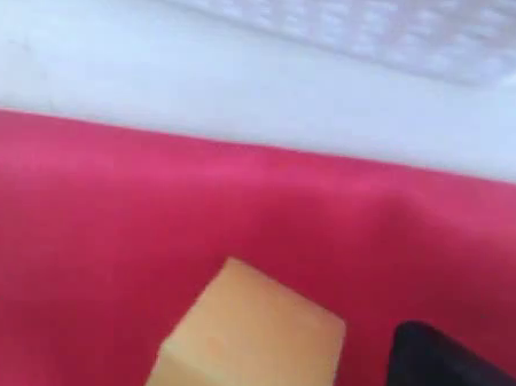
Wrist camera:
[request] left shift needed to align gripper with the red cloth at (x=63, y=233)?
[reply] yes
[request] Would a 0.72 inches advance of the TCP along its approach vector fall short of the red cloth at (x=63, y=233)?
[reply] yes
